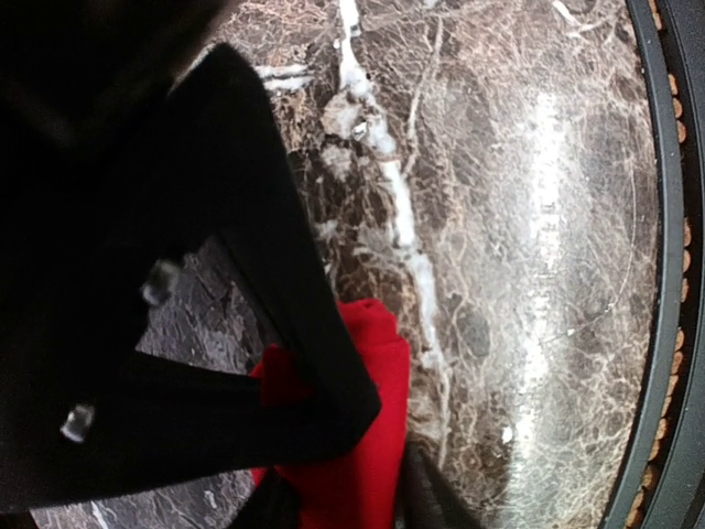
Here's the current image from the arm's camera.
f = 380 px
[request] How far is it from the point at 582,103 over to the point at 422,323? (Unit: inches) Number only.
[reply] 3.2
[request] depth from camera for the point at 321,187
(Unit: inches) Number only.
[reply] 4.2
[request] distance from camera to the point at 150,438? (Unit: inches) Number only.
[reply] 1.9
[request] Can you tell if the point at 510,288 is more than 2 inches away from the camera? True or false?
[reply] true
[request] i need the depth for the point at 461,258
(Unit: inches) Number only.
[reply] 3.8
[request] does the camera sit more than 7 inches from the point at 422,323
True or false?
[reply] false
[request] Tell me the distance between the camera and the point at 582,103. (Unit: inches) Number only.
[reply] 3.5
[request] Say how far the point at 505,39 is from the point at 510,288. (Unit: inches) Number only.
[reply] 3.0
